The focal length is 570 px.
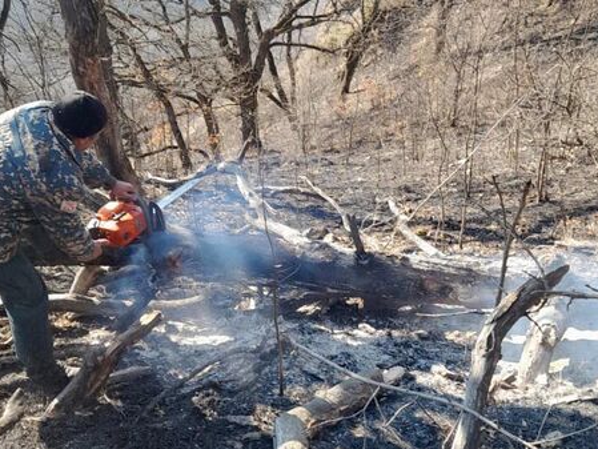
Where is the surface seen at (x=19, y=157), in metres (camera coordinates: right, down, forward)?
(-1.32, -0.31, 2.65)

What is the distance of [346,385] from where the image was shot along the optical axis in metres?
3.07

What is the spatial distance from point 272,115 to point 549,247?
9.98m

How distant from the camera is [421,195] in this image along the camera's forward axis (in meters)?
7.27

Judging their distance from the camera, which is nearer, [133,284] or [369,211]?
[133,284]

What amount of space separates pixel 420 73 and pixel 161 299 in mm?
6639

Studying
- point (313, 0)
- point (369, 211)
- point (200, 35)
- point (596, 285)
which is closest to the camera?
point (596, 285)

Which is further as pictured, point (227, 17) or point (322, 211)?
point (227, 17)

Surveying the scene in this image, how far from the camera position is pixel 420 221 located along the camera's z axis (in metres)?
6.31

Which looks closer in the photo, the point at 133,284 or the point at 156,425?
the point at 156,425

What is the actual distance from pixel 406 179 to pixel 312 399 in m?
5.48

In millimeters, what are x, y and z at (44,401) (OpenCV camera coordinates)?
(-1441, 1003, 3177)

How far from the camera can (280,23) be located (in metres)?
13.0

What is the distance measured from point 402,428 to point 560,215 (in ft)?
12.9

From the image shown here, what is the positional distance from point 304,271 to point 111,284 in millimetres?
1611

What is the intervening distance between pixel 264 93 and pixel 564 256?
10287 mm

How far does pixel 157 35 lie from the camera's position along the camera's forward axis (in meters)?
11.5

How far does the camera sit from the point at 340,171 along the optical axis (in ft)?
30.1

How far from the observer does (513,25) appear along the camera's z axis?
6.31m

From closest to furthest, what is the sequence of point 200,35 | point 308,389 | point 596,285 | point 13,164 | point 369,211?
point 13,164, point 308,389, point 596,285, point 369,211, point 200,35

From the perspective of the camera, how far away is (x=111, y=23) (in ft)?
33.3

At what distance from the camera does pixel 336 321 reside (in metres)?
4.24

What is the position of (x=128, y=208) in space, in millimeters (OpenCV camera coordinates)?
(-955, -90, 3155)
